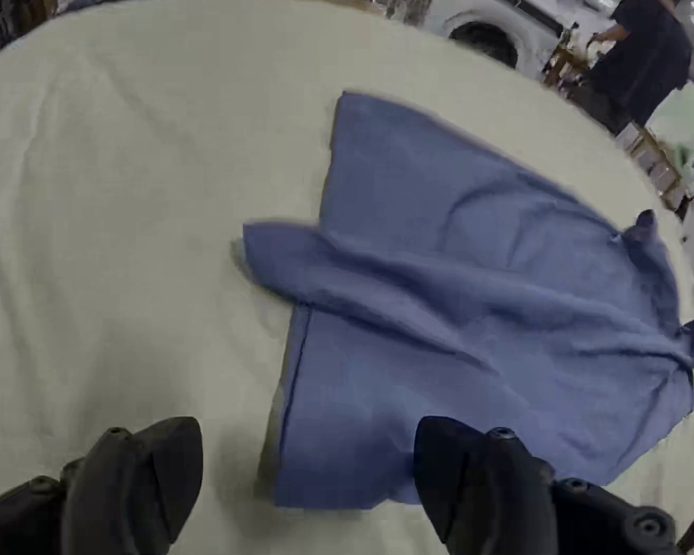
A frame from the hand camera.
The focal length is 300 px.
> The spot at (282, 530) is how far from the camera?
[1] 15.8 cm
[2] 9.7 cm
2
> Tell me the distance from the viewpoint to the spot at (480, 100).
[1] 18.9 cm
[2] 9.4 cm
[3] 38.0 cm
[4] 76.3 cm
3
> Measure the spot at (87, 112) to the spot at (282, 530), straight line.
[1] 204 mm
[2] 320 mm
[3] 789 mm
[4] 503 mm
2
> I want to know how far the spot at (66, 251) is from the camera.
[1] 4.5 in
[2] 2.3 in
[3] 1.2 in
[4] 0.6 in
1
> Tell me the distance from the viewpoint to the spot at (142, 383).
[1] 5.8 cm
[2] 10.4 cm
2
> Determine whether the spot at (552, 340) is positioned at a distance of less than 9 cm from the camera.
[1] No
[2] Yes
1
